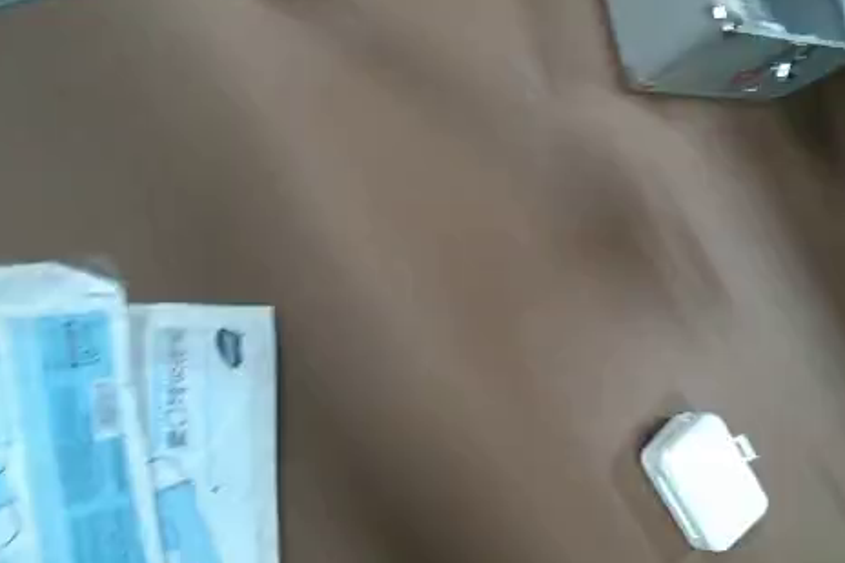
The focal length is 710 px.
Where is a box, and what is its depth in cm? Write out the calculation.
Pixel: (707, 483)
Endpoints: (670, 420), (746, 533)
Size in pixels = √((746 − 670)² + (533 − 420)²) = 136 px
Physical size ≈ 11.5 cm
Depth = focal length × physical size / size in pixels = 710 × 11.5 / 136 = 60.0 cm
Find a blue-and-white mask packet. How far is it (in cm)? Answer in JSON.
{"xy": [70, 456], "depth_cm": 37.9}
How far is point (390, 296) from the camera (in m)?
0.524
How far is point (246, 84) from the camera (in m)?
0.498
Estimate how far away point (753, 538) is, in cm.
67.4
